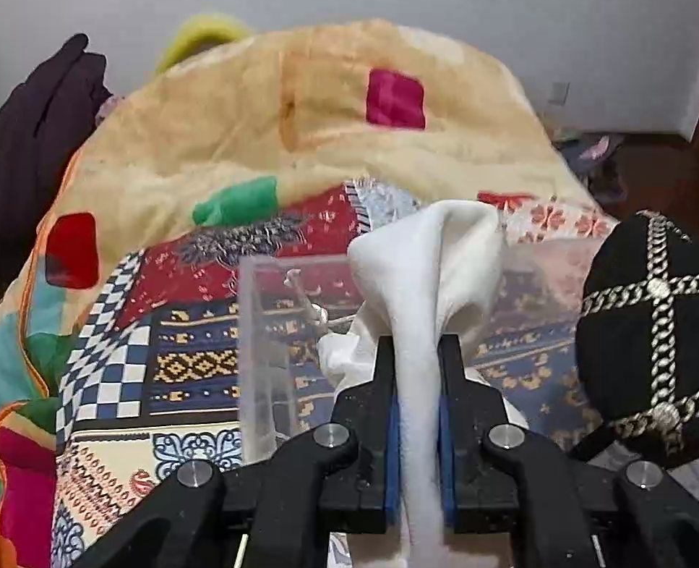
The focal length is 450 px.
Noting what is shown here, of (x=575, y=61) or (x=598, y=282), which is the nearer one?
(x=598, y=282)

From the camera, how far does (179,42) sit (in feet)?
3.722

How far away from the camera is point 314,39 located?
0.566 metres

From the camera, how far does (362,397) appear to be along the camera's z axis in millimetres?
97

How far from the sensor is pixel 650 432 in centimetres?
11.0

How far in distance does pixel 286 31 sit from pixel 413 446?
64.7 cm

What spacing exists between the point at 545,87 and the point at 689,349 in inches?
66.35

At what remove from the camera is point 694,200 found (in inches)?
56.09

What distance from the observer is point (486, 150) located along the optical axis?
558 mm

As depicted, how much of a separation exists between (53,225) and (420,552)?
55.8cm

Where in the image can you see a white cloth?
[436,270]

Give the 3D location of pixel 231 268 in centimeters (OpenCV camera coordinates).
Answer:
(-8.6, -1.0, 31.7)

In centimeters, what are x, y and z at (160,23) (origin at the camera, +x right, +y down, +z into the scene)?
(-61.4, -75.8, 110.0)

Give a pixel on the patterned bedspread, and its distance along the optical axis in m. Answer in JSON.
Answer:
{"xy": [183, 354], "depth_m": 0.261}

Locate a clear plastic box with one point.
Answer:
(269, 349)

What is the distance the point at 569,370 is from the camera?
24.5 centimetres

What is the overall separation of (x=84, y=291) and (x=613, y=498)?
523mm

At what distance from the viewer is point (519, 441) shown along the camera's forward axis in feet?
0.241

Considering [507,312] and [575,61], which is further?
[575,61]
